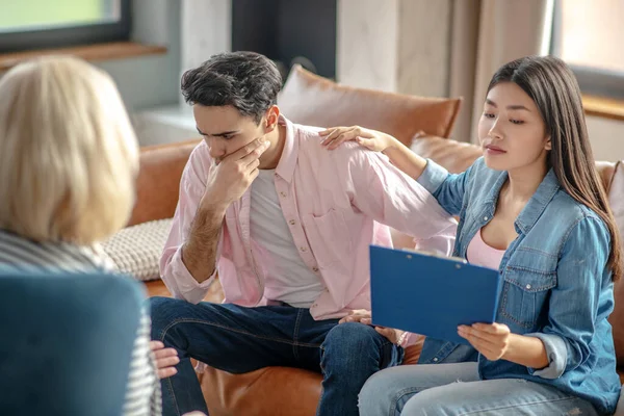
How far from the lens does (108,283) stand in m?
1.73

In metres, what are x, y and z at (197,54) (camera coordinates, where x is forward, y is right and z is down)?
(6.99, -0.52, -0.69)

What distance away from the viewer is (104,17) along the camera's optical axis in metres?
7.33

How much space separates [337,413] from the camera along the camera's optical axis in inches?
124

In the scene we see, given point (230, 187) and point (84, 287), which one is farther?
point (230, 187)

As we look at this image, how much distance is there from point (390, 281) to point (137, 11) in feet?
15.9

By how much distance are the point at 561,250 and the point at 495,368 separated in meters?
0.29

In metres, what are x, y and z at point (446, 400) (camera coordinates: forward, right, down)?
(2.82, 0.24, 0.35)

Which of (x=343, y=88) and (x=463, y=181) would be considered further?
(x=343, y=88)

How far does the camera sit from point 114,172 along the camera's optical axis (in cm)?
192

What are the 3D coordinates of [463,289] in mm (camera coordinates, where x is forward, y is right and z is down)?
(2652, 258, 139)

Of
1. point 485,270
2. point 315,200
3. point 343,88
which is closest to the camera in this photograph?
point 485,270

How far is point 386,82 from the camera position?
5936mm

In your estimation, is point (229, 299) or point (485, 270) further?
point (229, 299)

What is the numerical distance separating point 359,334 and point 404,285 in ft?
1.62

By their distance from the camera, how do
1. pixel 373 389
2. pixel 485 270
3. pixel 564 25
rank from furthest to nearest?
pixel 564 25 > pixel 373 389 > pixel 485 270

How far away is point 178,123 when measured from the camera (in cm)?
688

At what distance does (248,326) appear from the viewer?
139 inches

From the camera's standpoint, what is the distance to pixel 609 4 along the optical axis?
220 inches

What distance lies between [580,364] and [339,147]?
90 cm

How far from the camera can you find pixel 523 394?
2.84 metres

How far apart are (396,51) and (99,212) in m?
3.97

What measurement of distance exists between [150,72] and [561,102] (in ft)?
14.9
